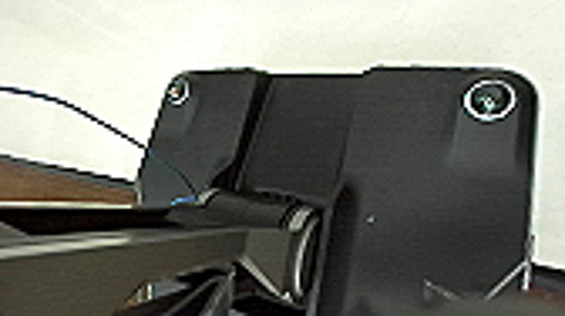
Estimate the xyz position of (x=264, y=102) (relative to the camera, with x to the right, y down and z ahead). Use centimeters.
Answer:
(-3.5, -10.5, 58.1)

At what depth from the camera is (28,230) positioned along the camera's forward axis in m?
0.225

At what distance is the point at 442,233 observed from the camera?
38.3 cm

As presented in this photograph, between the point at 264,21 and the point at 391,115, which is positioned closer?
the point at 391,115

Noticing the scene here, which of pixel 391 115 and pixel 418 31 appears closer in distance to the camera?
pixel 391 115

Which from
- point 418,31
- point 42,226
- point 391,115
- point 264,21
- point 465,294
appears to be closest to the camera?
point 42,226

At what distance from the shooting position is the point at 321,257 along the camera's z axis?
385 millimetres

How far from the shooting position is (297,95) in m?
0.566

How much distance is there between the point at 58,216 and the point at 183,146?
0.358m

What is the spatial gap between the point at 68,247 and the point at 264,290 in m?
0.295

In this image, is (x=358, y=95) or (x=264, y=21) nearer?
(x=358, y=95)

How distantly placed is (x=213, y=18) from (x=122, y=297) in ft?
3.246

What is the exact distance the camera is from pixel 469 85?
0.408 metres

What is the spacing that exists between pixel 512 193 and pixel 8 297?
461mm

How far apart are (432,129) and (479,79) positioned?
0.088 meters

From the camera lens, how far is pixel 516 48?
0.637 meters

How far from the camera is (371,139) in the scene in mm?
440

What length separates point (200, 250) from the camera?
0.237m

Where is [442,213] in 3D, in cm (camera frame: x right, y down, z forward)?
(20.5, 7.2, 38.9)

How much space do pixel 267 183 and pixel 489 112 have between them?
33.6 centimetres

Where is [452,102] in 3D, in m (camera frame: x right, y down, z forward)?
(0.231, -0.075, 0.413)

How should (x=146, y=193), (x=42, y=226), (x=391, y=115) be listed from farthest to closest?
(x=146, y=193), (x=391, y=115), (x=42, y=226)

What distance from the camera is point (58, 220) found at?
243 millimetres
